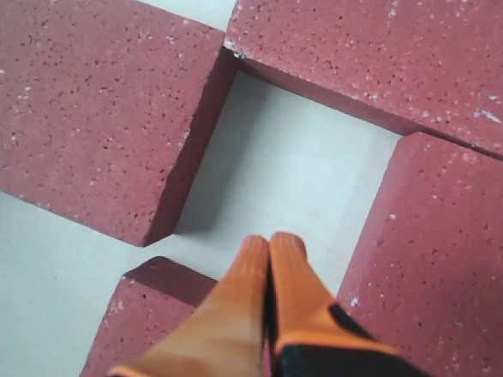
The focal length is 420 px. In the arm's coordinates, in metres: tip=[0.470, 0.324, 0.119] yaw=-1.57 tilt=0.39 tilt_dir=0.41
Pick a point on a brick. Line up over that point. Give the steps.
Brick: at (115, 83)
Where the gripper would land: (303, 206)
Offset right in the picture ≈ -0.093 m
Offset up in the picture ≈ 0.065 m
Picture right, in the arm's axes = (cos(yaw), sin(yaw)) = (cos(-1.57), sin(-1.57)) = (0.001, -1.000)
Picture up, in the arm's axes = (-sin(yaw), cos(yaw)) = (1.000, 0.001)
Move = offset right × picture right + offset up × picture up = -0.093 × (0.001, -1.000) + 0.065 × (1.000, 0.001) = (0.065, 0.093) m
Target = tip + move = (0.470, 0.324) + (0.065, 0.093) = (0.535, 0.417) m
Length of the move = √(0.065² + 0.093²) = 0.113 m
Lined up already (within 0.02 m)? 0.113 ≥ 0.02, so no
